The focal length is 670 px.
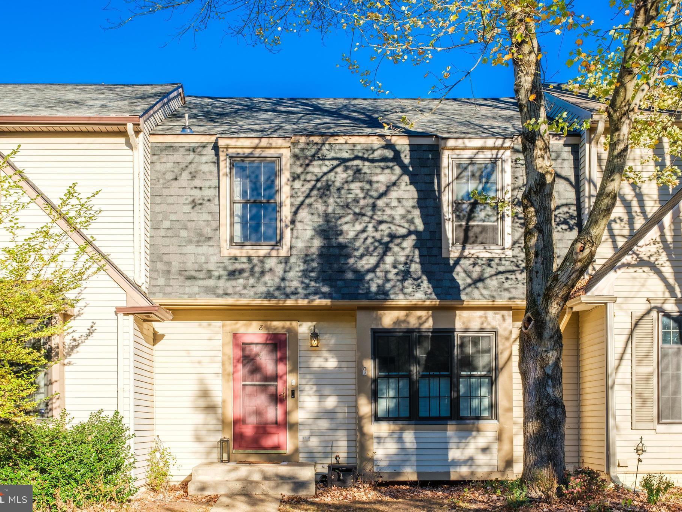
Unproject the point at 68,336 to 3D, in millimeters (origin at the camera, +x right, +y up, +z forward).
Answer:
(-4154, -1224, 10224)

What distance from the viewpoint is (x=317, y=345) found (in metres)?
11.6

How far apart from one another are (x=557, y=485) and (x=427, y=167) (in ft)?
18.7

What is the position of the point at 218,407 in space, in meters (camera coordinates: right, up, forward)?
(-2.09, -2.58, 11.50)

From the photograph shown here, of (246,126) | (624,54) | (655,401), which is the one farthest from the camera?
(246,126)

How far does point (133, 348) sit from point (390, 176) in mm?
5204

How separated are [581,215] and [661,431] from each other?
3.73 meters

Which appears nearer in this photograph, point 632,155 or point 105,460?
point 105,460

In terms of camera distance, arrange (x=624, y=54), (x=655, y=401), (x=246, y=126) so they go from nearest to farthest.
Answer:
(x=624, y=54)
(x=655, y=401)
(x=246, y=126)

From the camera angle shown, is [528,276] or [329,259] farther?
[329,259]

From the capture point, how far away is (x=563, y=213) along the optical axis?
38.7ft

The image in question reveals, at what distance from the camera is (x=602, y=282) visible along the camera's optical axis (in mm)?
10487

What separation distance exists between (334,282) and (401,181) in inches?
87.2

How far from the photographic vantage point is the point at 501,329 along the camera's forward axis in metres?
11.5

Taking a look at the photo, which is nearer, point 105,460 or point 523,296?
point 105,460

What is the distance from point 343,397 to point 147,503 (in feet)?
11.7

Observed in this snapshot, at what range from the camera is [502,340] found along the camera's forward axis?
1151 cm

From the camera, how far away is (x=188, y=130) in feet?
39.9

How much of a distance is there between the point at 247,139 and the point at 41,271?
4.07 m

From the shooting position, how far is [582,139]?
472 inches

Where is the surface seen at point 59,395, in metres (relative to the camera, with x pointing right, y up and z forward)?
(-4.21, -2.09, 10.04)

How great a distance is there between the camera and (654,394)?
10528mm

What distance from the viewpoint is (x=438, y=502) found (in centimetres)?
980
